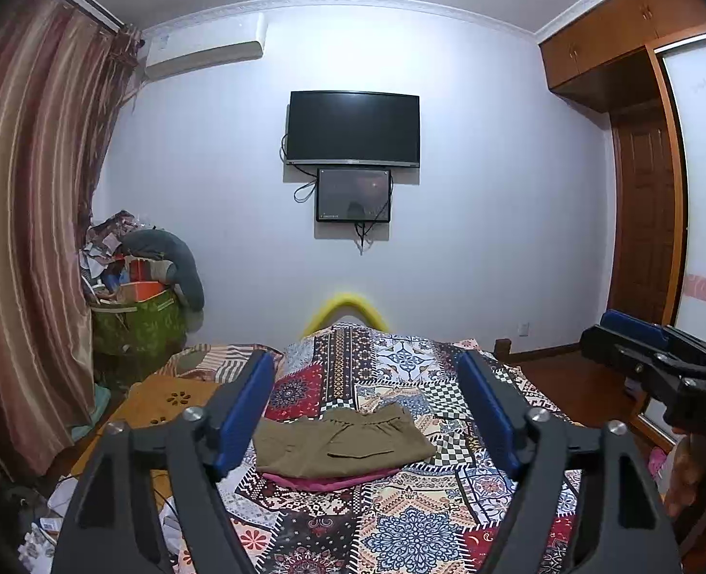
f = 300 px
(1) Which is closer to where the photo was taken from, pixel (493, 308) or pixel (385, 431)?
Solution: pixel (385, 431)
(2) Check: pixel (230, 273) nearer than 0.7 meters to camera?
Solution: No.
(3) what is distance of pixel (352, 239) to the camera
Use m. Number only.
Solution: 1.64
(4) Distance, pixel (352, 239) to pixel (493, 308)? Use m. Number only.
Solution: 1.03
